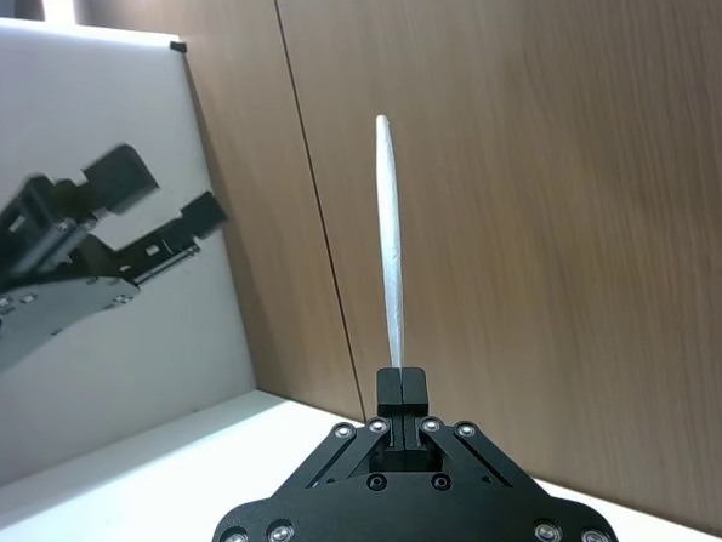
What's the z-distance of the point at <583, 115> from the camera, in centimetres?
About 31.5 centimetres
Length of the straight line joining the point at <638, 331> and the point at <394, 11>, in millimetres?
About 336 millimetres
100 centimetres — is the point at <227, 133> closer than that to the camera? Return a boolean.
True
